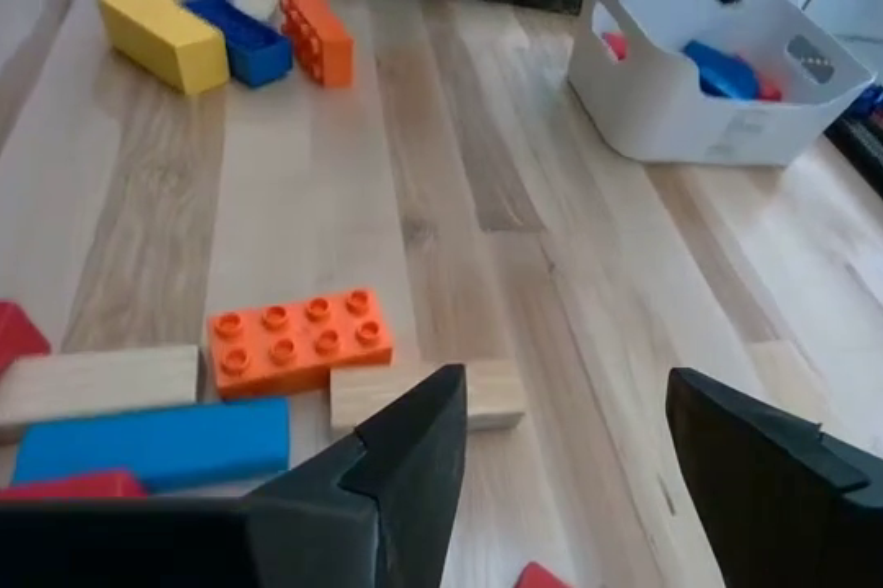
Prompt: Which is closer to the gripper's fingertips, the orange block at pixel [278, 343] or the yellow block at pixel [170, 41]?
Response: The orange block

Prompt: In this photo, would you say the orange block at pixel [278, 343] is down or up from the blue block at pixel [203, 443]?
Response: Up

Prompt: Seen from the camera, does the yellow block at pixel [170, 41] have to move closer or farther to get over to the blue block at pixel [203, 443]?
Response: Closer

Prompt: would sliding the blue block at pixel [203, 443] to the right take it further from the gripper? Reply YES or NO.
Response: NO

